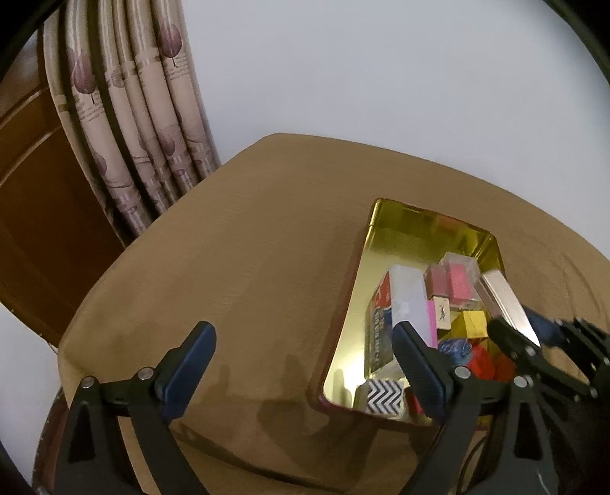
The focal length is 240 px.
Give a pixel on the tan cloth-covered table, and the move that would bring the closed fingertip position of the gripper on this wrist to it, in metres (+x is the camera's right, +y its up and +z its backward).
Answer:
(248, 248), offset (-0.072, 0.049, -0.167)

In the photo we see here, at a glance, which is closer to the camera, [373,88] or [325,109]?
[373,88]

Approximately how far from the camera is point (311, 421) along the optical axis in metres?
0.165

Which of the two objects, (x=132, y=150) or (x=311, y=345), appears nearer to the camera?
(x=311, y=345)

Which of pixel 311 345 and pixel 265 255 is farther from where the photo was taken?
pixel 265 255

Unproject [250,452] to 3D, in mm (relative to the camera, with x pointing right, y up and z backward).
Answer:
(-47, -167, -147)

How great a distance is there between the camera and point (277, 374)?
0.196 meters

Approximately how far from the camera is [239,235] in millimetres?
314

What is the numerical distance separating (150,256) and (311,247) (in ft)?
0.803

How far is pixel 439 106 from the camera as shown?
34.3 centimetres

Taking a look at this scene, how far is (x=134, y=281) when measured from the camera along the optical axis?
0.273 meters

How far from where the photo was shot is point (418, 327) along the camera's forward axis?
0.508 ft

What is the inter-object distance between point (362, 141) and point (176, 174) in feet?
2.018

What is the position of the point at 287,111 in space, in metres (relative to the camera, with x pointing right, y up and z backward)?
(-0.043, 0.381, -0.519)

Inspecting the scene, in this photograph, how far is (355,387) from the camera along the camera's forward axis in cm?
18.2

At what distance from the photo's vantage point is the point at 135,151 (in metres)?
0.507

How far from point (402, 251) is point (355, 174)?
7.40 inches

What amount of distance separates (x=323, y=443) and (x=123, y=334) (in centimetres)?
26.1
